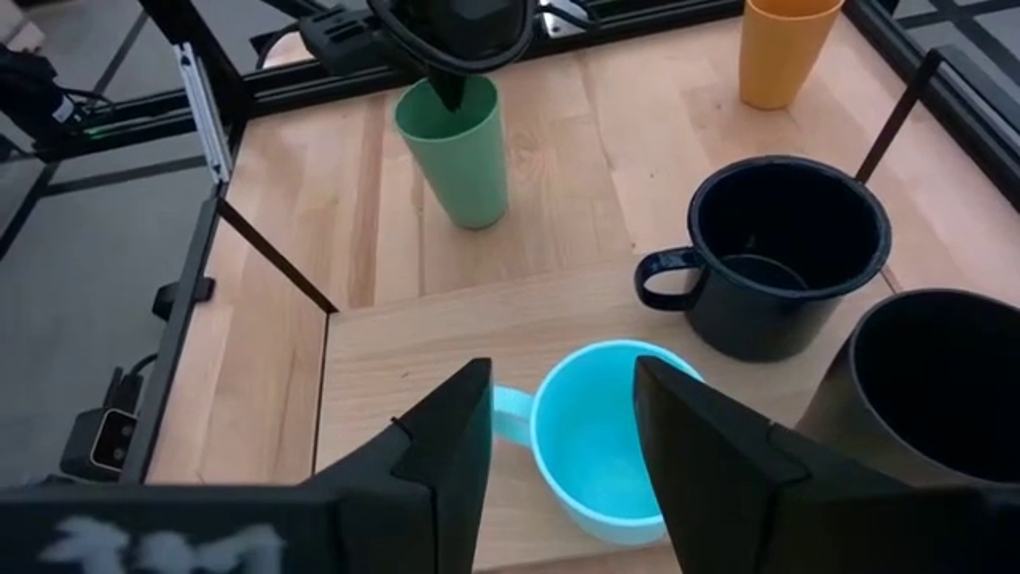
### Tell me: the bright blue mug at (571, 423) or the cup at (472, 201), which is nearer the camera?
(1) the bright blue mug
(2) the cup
1

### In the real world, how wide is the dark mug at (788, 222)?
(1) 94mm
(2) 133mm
1

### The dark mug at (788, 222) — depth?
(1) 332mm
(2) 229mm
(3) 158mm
1

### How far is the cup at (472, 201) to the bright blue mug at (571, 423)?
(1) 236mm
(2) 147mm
1

